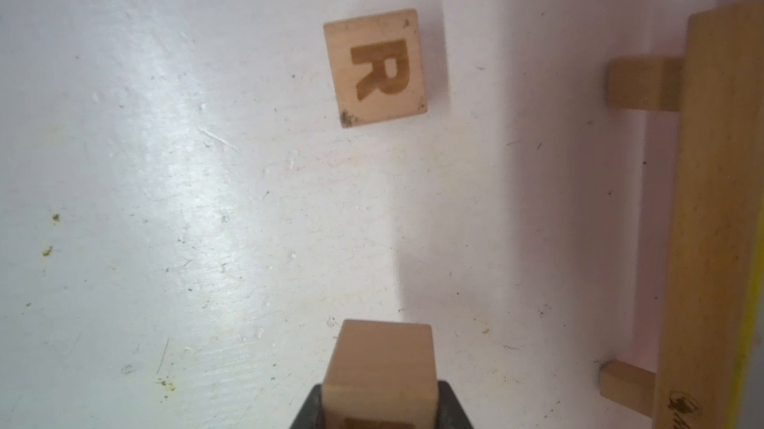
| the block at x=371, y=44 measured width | 1.1 inches |
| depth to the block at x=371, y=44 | 3.9 inches |
